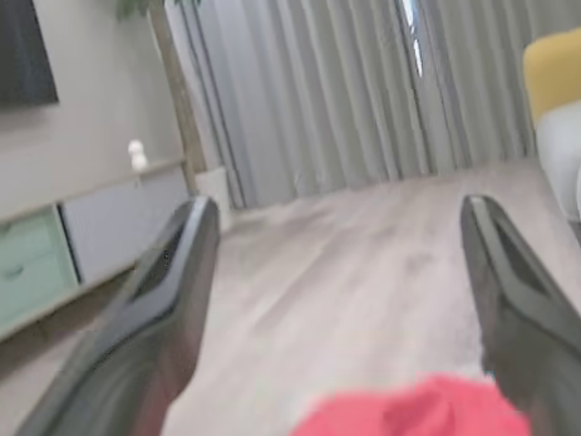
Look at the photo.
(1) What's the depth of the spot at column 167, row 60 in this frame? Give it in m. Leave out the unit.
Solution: 3.47
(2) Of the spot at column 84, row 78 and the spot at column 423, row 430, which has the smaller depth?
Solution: spot at column 423, row 430
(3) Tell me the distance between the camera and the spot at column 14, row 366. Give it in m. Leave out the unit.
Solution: 2.17
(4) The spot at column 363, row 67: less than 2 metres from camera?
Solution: No
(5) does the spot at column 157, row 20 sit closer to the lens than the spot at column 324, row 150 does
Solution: Yes
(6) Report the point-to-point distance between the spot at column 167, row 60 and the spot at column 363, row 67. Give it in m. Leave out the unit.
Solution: 1.23
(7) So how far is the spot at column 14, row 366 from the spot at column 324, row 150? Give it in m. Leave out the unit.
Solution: 2.42
